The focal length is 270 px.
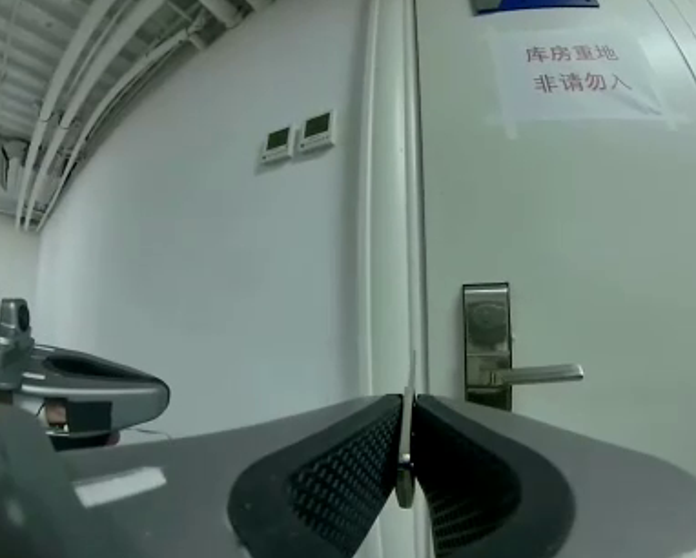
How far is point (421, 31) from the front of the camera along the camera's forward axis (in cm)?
44.4

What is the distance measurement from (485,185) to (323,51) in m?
0.547

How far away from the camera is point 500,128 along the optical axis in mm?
358

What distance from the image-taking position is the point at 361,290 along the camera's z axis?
17.19 inches

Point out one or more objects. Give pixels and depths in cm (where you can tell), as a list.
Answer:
- lock plate [487, 341]: 34.5 cm
- key [407, 447]

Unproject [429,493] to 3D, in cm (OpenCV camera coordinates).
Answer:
(2.7, 8.4, 8.8)

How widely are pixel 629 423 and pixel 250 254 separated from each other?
75.3cm

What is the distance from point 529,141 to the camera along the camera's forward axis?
13.16 inches

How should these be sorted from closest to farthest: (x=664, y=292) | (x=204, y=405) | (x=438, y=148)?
(x=664, y=292), (x=438, y=148), (x=204, y=405)

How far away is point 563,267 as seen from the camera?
0.304m

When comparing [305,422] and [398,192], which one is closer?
[305,422]

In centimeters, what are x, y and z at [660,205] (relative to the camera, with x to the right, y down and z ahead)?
(44.1, -10.8, 22.7)

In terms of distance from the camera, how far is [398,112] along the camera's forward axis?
1.466 ft

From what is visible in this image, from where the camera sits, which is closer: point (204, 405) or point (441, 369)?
point (441, 369)

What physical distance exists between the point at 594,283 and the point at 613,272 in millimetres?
32

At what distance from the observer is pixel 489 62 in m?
0.370

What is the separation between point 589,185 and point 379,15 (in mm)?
590

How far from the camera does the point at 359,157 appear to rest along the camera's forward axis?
459 mm
